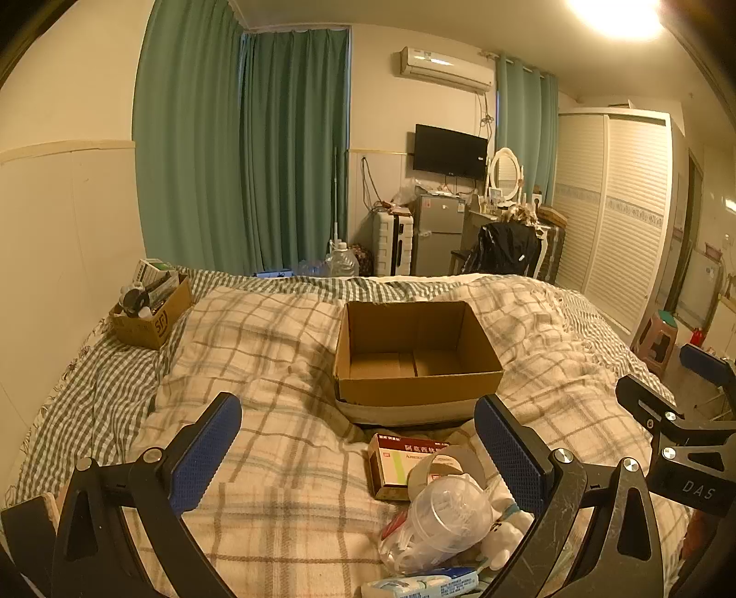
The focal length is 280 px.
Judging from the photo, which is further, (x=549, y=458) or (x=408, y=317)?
(x=408, y=317)

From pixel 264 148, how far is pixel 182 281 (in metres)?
1.98

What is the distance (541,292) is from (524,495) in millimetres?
661

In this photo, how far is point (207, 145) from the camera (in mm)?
1320

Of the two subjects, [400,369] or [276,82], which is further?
[276,82]

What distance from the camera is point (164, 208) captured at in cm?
97.6

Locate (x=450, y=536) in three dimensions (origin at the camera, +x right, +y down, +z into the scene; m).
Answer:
(0.064, 0.152, 0.142)

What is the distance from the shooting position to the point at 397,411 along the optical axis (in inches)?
13.52

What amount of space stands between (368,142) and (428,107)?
0.67m

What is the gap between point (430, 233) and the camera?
2.15 m

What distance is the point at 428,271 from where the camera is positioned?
2.29 m

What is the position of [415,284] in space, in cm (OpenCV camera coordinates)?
(16.2, -8.4, 77.5)

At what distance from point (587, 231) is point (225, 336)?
9.848 feet

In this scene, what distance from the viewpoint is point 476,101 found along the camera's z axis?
194.5 cm

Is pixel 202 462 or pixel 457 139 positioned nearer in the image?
pixel 202 462

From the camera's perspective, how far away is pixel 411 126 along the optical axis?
2056 millimetres

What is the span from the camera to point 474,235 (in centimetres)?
221.2
